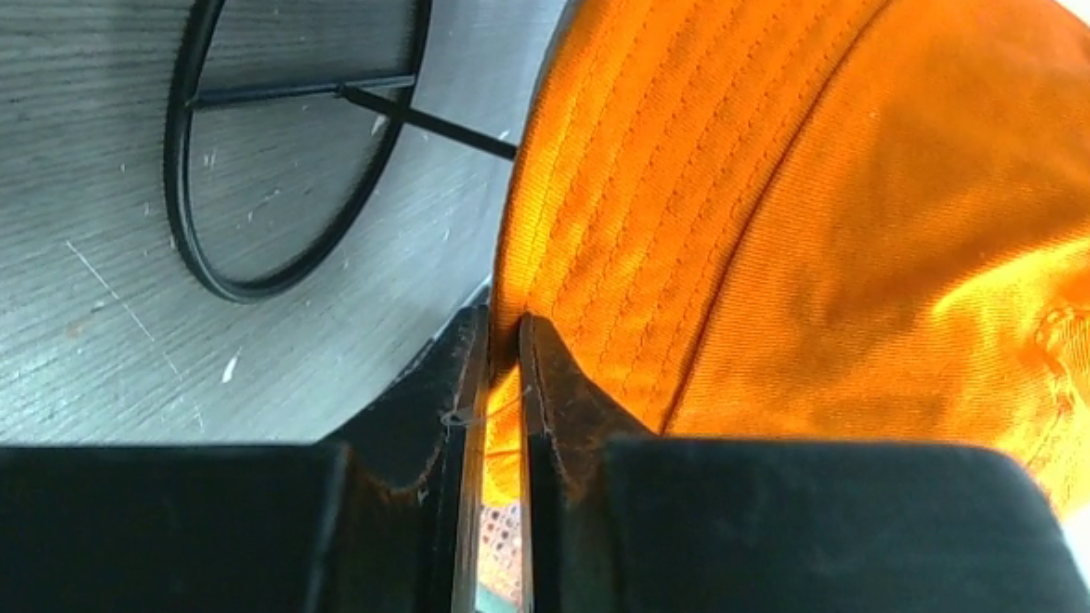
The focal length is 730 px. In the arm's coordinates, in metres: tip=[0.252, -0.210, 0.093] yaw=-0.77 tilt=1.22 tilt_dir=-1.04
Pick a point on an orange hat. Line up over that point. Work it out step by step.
Orange hat: at (803, 212)
Spot straight below the gripper: (498, 325)
Offset right in the picture ~ 0.038 m
Offset up in the picture ~ 0.017 m
Picture right, in the arm's axes = (cos(yaw), sin(yaw)) = (cos(-0.77), sin(-0.77)) = (0.718, -0.696)
Picture up, in the arm's axes = (-sin(yaw), cos(yaw)) = (0.696, 0.718)
Move = offset right * picture right + offset up * picture up = 0.038 * (0.718, -0.696) + 0.017 * (0.696, 0.718) = (0.039, -0.014) m
Target = tip + move = (0.252, -0.210) + (0.039, -0.014) = (0.291, -0.224) m
Distance to move = sqrt(0.039**2 + (-0.014)**2) = 0.041 m
Lined up already (within 0.02 m)? 0.041 >= 0.02, so no
